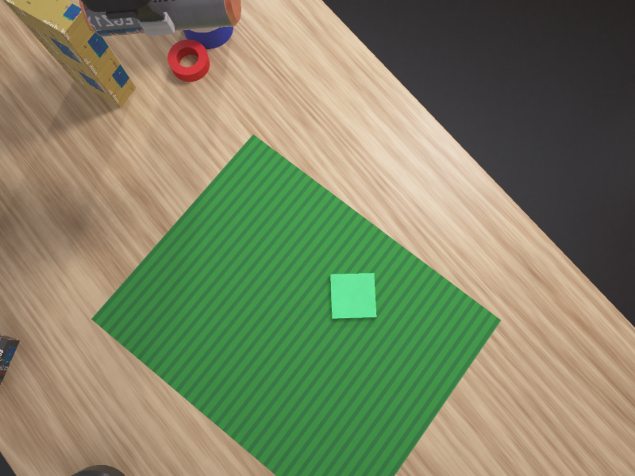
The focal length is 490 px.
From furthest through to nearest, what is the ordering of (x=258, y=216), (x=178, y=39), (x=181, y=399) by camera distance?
1. (x=178, y=39)
2. (x=258, y=216)
3. (x=181, y=399)

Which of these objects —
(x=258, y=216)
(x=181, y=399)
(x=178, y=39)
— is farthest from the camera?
(x=178, y=39)

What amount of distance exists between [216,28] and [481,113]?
1.17 m

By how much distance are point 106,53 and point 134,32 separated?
0.20 m

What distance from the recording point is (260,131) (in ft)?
2.33

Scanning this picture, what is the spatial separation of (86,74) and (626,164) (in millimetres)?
1637

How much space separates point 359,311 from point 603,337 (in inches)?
12.99

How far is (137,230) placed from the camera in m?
0.68

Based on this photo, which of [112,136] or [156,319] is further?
[112,136]

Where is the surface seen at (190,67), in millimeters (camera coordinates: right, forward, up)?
(-184, 709, 248)

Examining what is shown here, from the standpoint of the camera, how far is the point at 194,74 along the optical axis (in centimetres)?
71.0

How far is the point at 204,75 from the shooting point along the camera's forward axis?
726mm

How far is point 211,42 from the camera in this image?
0.72 metres

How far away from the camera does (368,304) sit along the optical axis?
2.147 ft

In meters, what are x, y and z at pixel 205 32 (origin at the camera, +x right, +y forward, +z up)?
(-0.159, 0.699, 0.293)

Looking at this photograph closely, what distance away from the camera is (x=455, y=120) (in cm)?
163.0

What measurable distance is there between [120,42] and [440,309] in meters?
0.61

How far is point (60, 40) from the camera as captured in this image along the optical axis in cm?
57.0

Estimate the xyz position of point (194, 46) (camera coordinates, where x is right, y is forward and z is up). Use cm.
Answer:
(-17.9, 71.6, 28.0)

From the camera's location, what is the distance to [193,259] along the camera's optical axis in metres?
0.67

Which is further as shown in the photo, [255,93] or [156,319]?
[255,93]

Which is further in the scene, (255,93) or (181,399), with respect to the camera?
(255,93)

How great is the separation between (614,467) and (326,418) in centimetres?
37.2
